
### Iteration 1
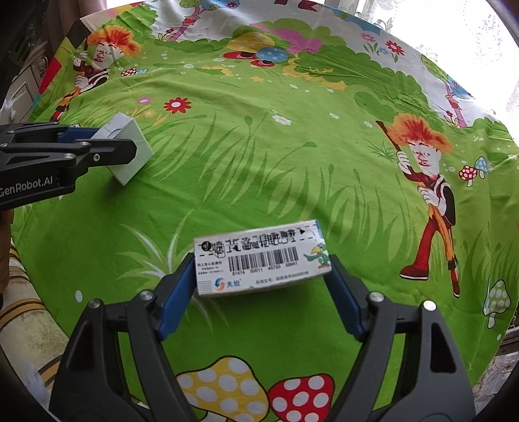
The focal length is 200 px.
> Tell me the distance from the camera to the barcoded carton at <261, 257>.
Around 10.2 centimetres
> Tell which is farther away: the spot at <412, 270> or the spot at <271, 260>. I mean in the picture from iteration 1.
The spot at <412, 270>
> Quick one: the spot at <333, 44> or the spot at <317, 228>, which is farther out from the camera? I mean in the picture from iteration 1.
The spot at <333, 44>

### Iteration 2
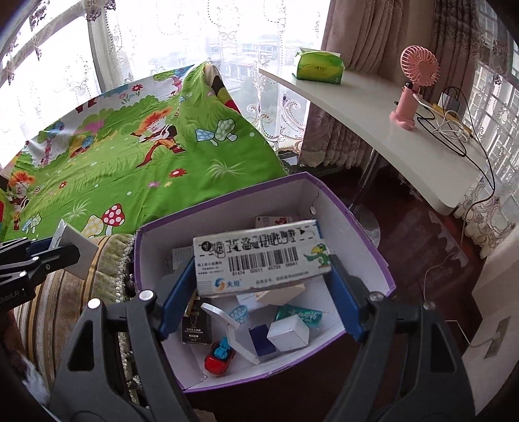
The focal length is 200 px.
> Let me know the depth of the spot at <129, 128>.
Around 49.0 centimetres
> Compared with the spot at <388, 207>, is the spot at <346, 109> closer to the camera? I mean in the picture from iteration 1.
No
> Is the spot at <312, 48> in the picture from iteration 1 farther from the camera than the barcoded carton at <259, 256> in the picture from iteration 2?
Yes
